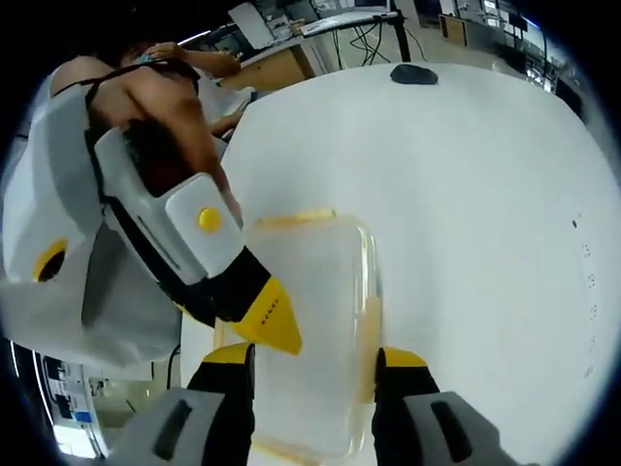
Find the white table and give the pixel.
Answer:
[485, 195]

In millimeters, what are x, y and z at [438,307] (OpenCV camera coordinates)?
(112, 53, 152)

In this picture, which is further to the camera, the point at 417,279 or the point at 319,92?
the point at 319,92

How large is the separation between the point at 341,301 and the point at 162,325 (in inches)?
11.13

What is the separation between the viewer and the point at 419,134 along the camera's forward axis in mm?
223

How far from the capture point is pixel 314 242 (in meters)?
0.218

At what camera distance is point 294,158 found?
286 mm

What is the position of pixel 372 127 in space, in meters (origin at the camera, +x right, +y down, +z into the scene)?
(0.090, -0.179, 0.256)

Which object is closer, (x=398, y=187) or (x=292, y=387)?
(x=292, y=387)

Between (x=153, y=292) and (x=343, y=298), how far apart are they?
31.2cm

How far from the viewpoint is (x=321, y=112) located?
0.315m

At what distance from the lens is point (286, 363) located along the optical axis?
0.181 meters

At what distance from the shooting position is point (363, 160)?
0.238 meters

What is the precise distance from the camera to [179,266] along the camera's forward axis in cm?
5.7

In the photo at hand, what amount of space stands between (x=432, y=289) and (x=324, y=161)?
0.206 meters

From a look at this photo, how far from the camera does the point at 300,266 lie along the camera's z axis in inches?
8.43

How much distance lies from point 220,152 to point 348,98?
297 millimetres

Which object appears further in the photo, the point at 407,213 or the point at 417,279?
the point at 407,213
